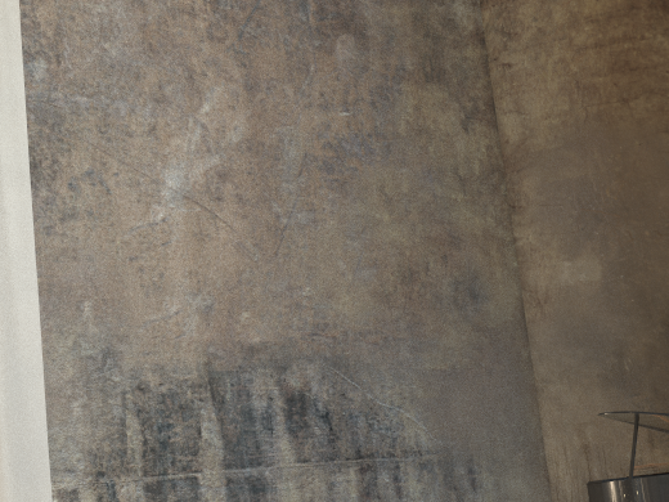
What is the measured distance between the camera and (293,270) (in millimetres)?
7697

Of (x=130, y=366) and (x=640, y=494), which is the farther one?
(x=130, y=366)

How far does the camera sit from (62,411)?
6.53m

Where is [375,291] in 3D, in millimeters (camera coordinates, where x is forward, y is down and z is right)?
(8037, 291, 289)

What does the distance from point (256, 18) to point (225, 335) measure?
7.64 feet

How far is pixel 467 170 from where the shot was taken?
8.86 metres

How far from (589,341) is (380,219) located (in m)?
1.88

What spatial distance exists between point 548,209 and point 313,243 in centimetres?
211

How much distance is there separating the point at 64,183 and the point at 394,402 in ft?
8.84

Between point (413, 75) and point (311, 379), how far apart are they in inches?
105

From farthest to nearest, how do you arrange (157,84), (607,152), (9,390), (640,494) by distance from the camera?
(607,152) > (157,84) > (9,390) > (640,494)

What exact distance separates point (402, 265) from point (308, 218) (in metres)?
0.84

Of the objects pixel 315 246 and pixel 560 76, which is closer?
pixel 315 246

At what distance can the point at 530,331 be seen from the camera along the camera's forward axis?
345 inches

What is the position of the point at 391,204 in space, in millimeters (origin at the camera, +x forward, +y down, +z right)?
(8341, -342, 423)

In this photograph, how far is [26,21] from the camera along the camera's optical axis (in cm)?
708

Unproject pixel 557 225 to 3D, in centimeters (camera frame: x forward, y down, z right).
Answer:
(881, -19, 174)

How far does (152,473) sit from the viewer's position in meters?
6.73

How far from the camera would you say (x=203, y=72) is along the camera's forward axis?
7.71 m

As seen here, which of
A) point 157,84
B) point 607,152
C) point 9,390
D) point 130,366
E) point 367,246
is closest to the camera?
point 9,390

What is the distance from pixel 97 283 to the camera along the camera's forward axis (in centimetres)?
687

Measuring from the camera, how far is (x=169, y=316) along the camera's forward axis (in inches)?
279

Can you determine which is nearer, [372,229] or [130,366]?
[130,366]
